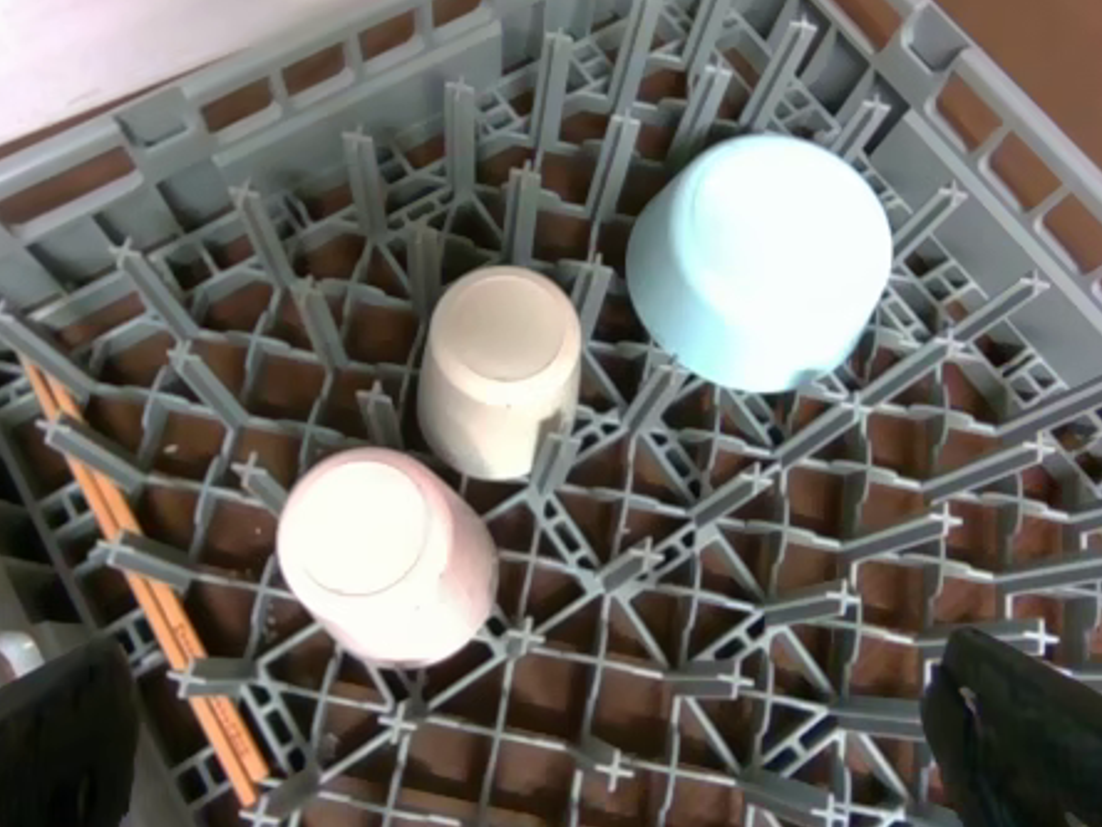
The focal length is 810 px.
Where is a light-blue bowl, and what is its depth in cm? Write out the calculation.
Location: (760, 237)
Edges: (673, 354), (855, 171)
Size in the image = √((855 - 673)² + (354 - 171)²) = 258 px
Physical size ≈ 11.1 cm
Distance from the camera = focal length · physical size / size in the image = 810 · 11.1 / 258 = 34.8 cm
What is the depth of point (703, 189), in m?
0.34
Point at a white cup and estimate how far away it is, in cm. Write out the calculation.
Location: (502, 361)
Edges: (426, 360), (577, 386)
Size in the image = √((577 - 426)² + (386 - 360)²) = 153 px
Physical size ≈ 5.8 cm
Distance from the camera = focal length · physical size / size in the image = 810 · 5.8 / 153 = 30.7 cm
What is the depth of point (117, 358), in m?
0.40
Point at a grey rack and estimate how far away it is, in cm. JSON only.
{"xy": [1008, 480], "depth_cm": 39.0}
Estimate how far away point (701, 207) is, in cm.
33.9
